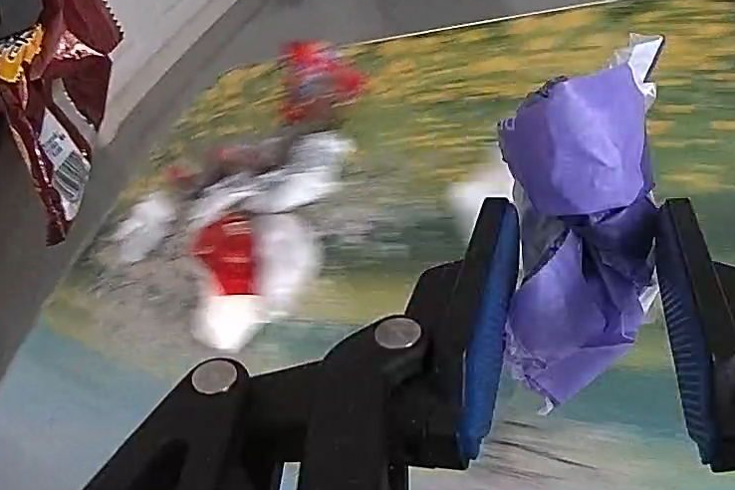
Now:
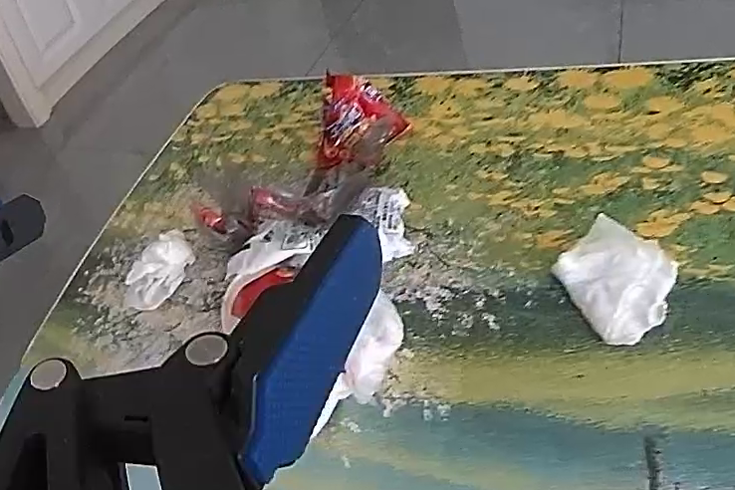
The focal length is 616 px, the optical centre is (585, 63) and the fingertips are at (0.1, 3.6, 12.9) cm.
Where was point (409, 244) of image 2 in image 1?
[340, 184]
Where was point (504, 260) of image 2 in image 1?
[421, 194]
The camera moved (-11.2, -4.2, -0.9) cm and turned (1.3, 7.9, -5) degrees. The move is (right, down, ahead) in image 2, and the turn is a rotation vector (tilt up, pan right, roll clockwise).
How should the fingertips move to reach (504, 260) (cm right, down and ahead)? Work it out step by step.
Match in image 1: (421, 194)
Lens distortion: small
Corrected for the turn = (421, 194) rotated by (-1.3, -7.9, 5) degrees = (313, 196)
Disparity in x = 313 - 504 = -191 px
Pixels from centre = 313 - 585 = -272 px
Depth = (focal length · move right - pixels from centre · move ahead) / disparity = (616 · (-11.2) - (-272) · (-0.9)) / (-191) = (-6899.2 - 244.8) / (-191) = -7144 / (-191) = 37.4 cm
Right of the camera ≈ -5.1 cm
Down from the camera ≈ 12.5 cm
Offset = (right, down, depth) - fingertips = (-5.1, 12.5, 37.4) - (0.1, 3.6, 12.9) = (-5.2, 8.9, 24.5) cm
Would closing now pinch that exact spot? no
